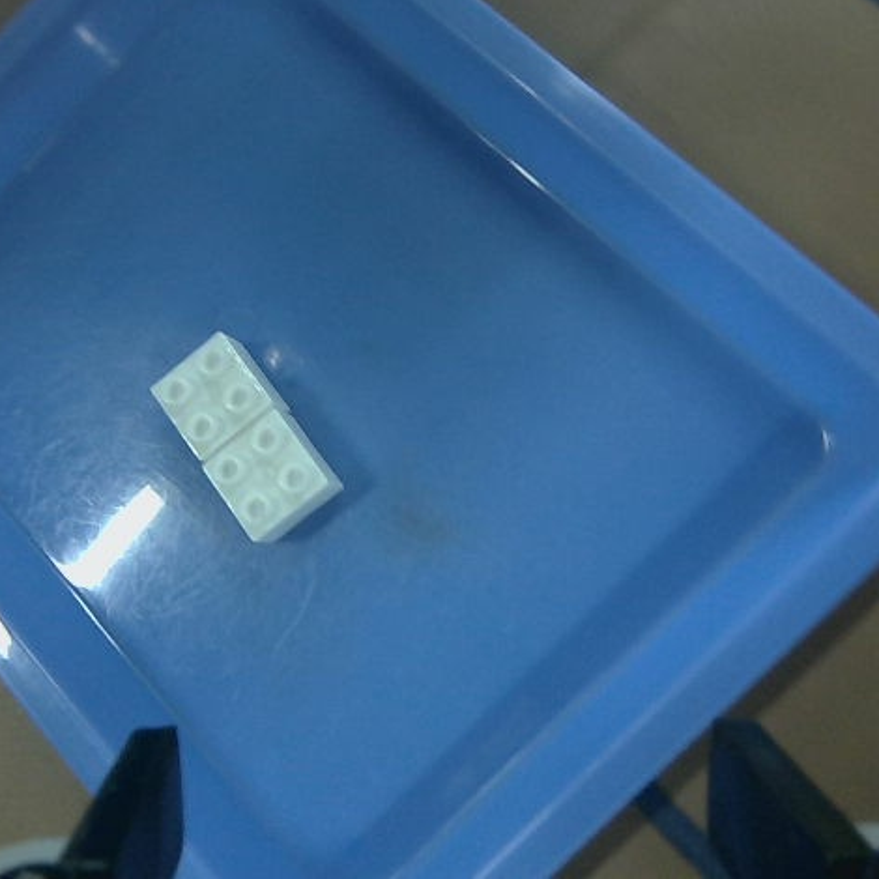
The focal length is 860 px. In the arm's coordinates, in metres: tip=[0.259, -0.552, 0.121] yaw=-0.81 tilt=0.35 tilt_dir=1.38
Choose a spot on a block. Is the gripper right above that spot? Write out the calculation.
Block: at (270, 475)
Going straight down, the gripper lands at: (496, 682)
Gap right in the picture ~ -0.070 m
Gap up in the picture ~ 0.068 m
Picture right, in the arm's axes = (cos(yaw), sin(yaw)) = (cos(-0.81), sin(-0.81)) = (0.689, -0.724)
Picture up, in the arm's axes = (-sin(yaw), cos(yaw)) = (0.724, 0.689)
Move = gap right * picture right + gap up * picture up = -0.070 * (0.689, -0.724) + 0.068 * (0.724, 0.689) = (0.001, 0.098) m
New position = tip + move = (0.259, -0.552) + (0.001, 0.098) = (0.260, -0.454) m
Length of the move = sqrt(0.001**2 + 0.098**2) = 0.098 m
Lined up (within 0.02 m)? 0.098 >= 0.02, so no
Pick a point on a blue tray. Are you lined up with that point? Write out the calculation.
Blue tray: at (623, 440)
Going straight down, the gripper lands at: (496, 682)
Gap right in the picture ~ 0.043 m
Gap up in the picture ~ 0.076 m
Picture right, in the arm's axes = (cos(yaw), sin(yaw)) = (cos(-0.81), sin(-0.81)) = (0.689, -0.724)
Picture up, in the arm's axes = (-sin(yaw), cos(yaw)) = (0.724, 0.689)
Move = gap right * picture right + gap up * picture up = 0.043 * (0.689, -0.724) + 0.076 * (0.724, 0.689) = (0.085, 0.021) m
New position = tip + move = (0.259, -0.552) + (0.085, 0.021) = (0.344, -0.531) m
Length of the move = sqrt(0.085**2 + 0.021**2) = 0.088 m
Lined up (within 0.02 m)? 0.088 >= 0.02, so no
